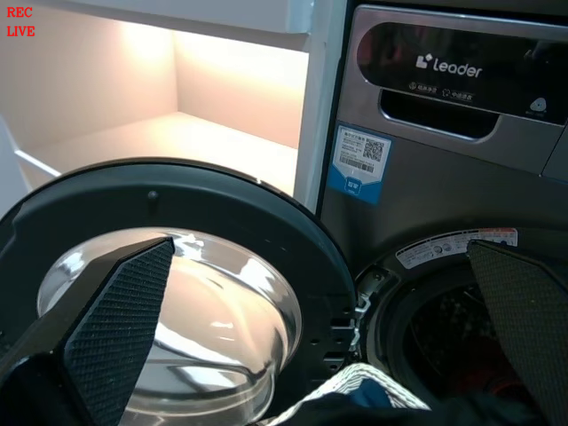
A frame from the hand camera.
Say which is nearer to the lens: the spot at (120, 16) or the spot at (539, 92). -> spot at (539, 92)
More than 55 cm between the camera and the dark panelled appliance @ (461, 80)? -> no
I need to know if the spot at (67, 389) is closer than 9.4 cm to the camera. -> yes
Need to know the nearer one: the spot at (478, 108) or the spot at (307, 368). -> spot at (478, 108)
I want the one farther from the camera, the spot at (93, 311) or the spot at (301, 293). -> spot at (301, 293)
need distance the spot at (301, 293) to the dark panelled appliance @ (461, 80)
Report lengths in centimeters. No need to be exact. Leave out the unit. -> 26
